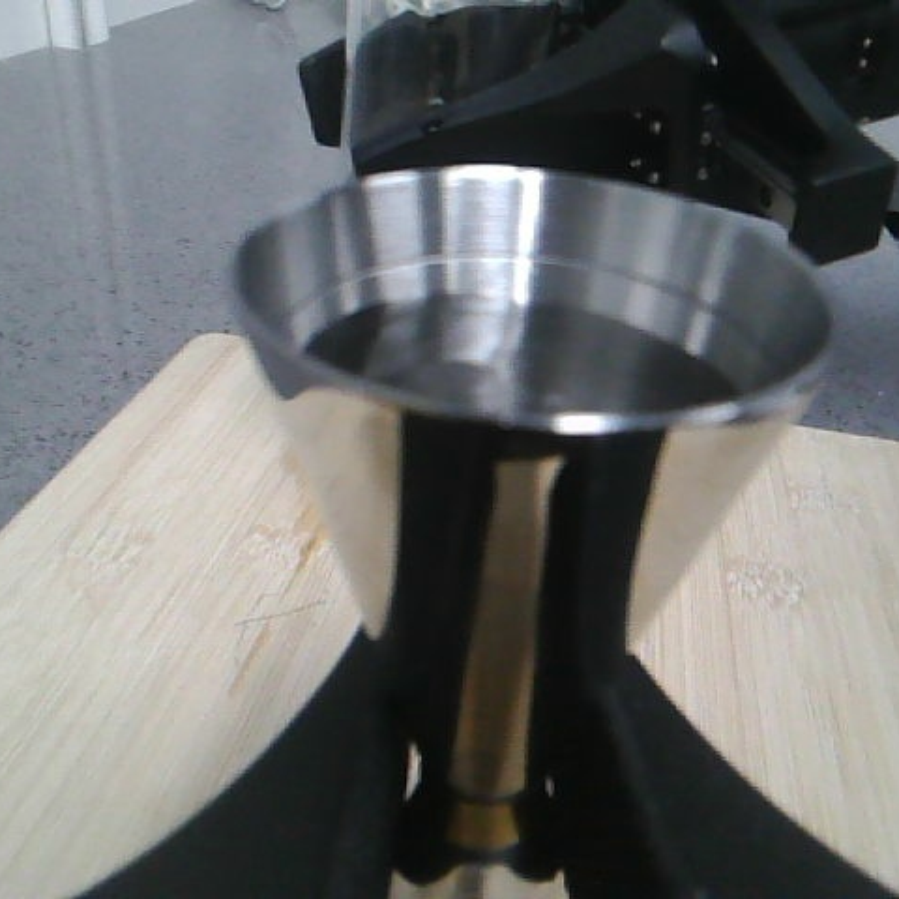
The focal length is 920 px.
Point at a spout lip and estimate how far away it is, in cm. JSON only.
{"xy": [390, 235], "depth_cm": 9.0}
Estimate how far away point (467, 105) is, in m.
0.193
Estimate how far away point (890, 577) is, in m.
0.244
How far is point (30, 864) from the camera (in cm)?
15.6
